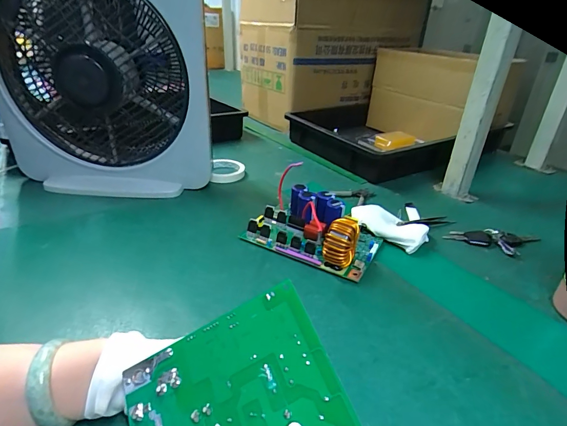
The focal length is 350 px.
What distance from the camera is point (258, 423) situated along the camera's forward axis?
0.212m

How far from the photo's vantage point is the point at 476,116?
66.6 centimetres

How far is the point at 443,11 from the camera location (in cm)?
216.6

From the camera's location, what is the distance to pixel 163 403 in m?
0.234

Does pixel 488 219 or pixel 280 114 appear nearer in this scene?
pixel 488 219

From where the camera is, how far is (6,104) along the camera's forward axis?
59.3 cm

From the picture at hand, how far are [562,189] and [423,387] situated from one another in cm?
71.6

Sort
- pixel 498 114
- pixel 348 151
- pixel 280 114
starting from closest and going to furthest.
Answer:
pixel 348 151 < pixel 498 114 < pixel 280 114

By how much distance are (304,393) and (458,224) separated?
0.535 metres

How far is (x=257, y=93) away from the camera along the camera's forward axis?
112.6cm

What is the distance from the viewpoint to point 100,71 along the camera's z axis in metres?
0.537

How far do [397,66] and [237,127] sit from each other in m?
0.475

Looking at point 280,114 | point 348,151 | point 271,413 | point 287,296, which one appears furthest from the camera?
point 280,114

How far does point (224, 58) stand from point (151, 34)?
1.292m

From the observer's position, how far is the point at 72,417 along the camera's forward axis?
0.271 m

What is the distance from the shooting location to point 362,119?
115.2 cm

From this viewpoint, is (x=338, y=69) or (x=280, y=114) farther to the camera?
(x=280, y=114)

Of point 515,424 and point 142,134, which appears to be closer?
point 515,424

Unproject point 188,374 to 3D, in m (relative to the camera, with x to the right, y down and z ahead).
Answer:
(-0.065, 0.110, 0.238)

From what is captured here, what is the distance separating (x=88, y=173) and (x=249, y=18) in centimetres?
73.0

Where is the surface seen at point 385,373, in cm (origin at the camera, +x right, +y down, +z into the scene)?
(10.5, 16.5, 36.0)

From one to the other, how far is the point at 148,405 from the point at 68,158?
556 millimetres

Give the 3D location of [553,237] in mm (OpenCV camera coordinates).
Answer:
(480, 43, 623)
